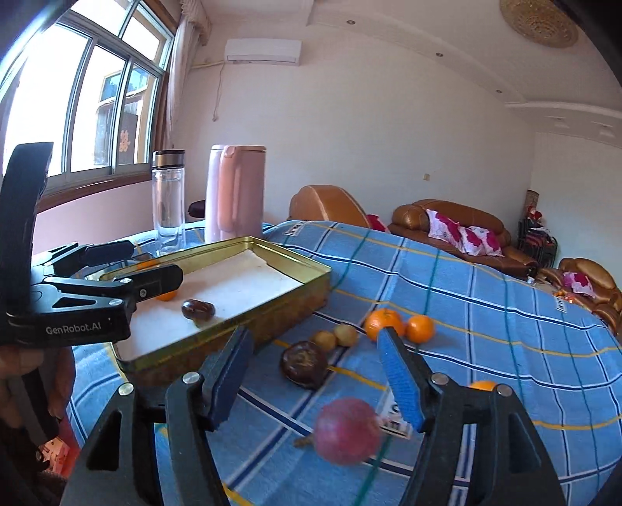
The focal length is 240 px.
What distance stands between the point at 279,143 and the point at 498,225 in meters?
3.127

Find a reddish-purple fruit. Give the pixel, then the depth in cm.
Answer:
[345,430], 12.0 cm

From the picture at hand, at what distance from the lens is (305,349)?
0.209m

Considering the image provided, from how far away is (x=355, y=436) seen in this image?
118mm

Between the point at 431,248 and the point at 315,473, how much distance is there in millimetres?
439

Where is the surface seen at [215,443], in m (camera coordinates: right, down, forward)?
(-0.073, 0.131, 0.132)

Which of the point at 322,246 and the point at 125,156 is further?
the point at 125,156

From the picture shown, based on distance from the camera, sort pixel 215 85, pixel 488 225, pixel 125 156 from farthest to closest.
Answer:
pixel 488 225, pixel 215 85, pixel 125 156

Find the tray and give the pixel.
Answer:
(233, 323)

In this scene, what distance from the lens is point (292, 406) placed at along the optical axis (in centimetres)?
17.8

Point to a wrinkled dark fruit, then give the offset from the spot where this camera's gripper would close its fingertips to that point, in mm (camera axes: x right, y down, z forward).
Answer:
[305,364], offset (-8, 49, 70)

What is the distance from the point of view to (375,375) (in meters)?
0.219

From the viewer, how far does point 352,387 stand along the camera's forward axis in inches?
7.99

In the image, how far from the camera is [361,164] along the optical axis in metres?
2.449

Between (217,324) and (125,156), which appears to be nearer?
(217,324)

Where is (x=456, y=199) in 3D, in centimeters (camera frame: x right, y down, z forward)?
(194.0, -93.2, 273.1)

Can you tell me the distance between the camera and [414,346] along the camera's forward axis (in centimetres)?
26.6

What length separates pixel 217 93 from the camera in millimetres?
1872

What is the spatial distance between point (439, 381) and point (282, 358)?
0.162m

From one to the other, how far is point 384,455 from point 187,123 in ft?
9.308
